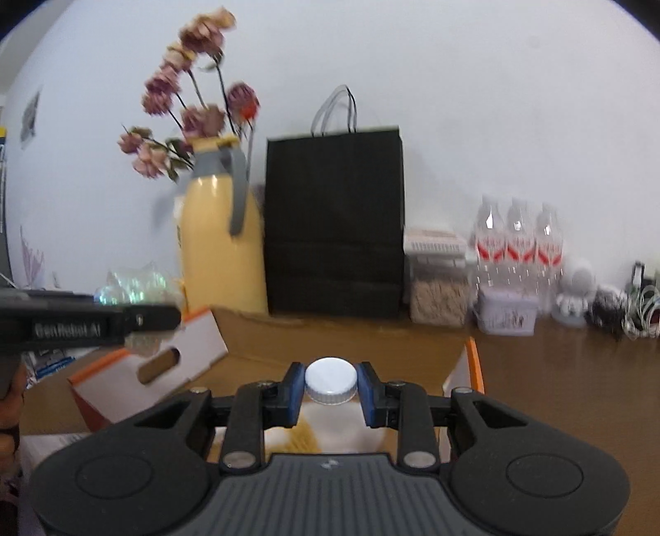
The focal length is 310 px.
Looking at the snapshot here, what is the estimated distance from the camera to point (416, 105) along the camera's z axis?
1.664ft

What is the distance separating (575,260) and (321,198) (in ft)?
1.668

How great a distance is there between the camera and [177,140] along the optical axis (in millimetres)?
526

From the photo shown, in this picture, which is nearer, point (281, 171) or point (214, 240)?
point (214, 240)

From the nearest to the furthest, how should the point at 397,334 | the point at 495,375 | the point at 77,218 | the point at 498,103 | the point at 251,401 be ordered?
the point at 251,401 → the point at 397,334 → the point at 495,375 → the point at 498,103 → the point at 77,218

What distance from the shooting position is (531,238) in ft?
1.590

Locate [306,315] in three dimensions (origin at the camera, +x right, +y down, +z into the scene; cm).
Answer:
(-4.7, 3.3, 57.1)

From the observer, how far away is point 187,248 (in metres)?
0.446

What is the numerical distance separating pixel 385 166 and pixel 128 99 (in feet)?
2.987

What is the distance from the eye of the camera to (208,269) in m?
0.440

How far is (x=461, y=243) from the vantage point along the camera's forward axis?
1.396ft

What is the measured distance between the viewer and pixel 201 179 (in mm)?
423

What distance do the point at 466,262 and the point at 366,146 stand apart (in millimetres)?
247

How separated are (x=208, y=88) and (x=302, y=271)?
0.564 m

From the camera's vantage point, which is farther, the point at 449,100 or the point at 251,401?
the point at 449,100

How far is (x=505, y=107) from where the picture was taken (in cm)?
45.1

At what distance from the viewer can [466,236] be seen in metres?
0.560

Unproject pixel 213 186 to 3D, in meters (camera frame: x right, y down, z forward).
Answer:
(-0.179, -0.168, 0.419)

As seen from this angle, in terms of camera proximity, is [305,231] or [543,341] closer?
[543,341]

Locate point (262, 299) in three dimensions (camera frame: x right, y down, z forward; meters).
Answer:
(-0.116, 0.002, 0.506)

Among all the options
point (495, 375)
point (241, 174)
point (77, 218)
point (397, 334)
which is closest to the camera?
point (397, 334)

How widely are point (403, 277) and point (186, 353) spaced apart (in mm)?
366

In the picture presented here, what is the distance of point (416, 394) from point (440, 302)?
421 millimetres
